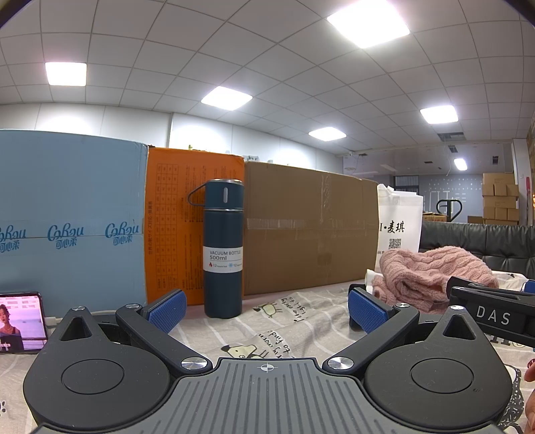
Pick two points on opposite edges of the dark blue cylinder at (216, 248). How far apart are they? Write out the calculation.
Real size ≈ 6.3 cm
Opposite edges: (203, 248), (242, 249)
Apparent size = √((242 − 203)² + (249 − 248)²) = 39 px
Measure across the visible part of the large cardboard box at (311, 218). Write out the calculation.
Real size ≈ 27.6 cm
Opposite edges: (310, 286), (312, 170)
Apparent size = √((312 − 310)² + (286 − 170)²) = 116 px
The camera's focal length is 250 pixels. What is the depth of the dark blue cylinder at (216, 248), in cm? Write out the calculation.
Distance = focal length × real size / apparent size = 250 × 6.3 / 39 = 40.4 cm
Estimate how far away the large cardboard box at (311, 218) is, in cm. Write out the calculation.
Distance = focal length × real size / apparent size = 250 × 27.6 / 116 = 59.5 cm
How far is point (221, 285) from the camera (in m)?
0.38
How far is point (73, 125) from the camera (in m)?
2.58
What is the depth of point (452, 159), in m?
4.44
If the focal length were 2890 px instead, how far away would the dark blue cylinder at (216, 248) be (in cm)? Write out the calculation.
Distance = focal length × real size / apparent size = 2890 × 6.3 / 39 = 466.8 cm
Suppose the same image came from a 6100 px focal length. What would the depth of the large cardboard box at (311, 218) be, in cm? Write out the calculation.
Distance = focal length × real size / apparent size = 6100 × 27.6 / 116 = 1451.4 cm
